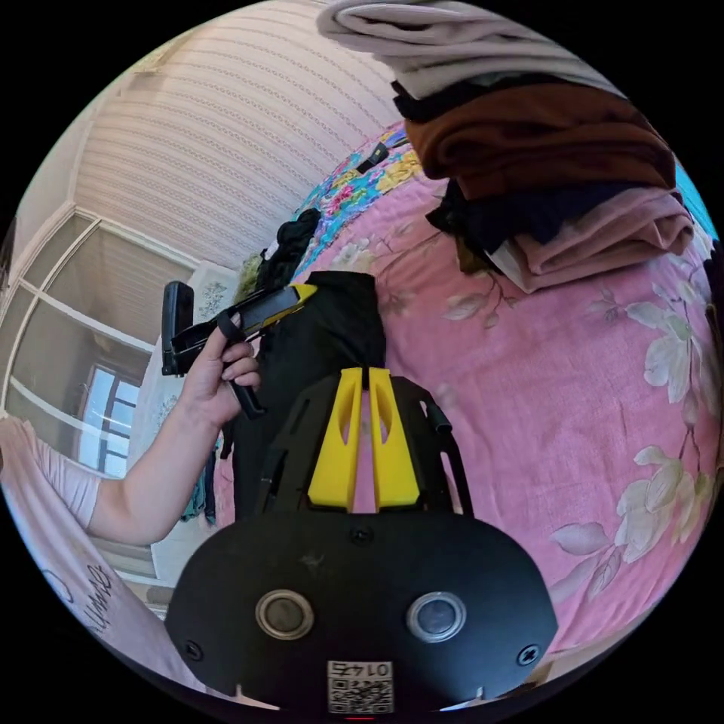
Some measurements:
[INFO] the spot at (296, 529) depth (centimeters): 4
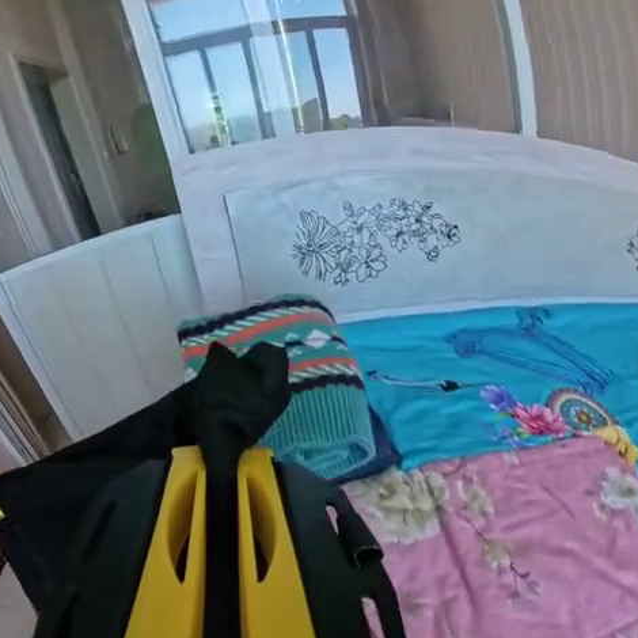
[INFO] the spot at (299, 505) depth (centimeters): 9
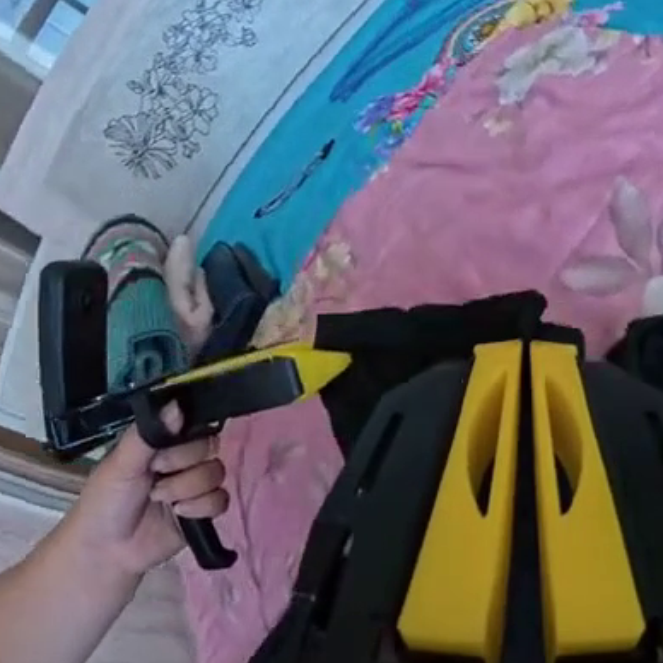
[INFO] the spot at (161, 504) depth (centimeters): 28
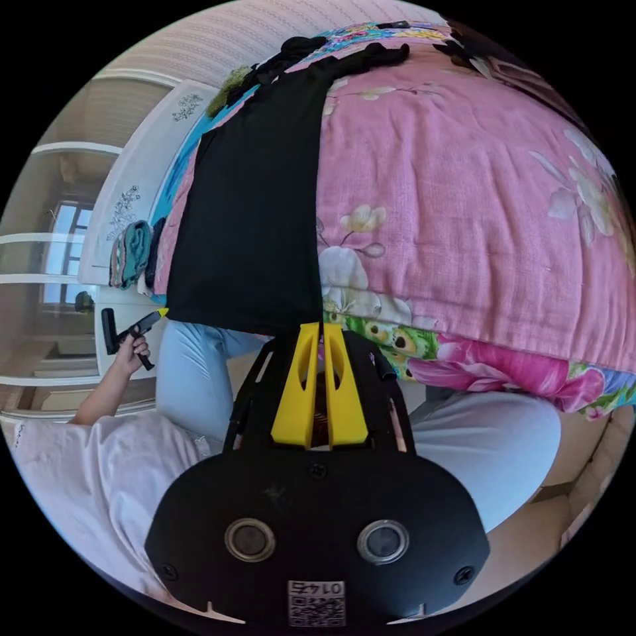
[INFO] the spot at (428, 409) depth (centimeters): 19
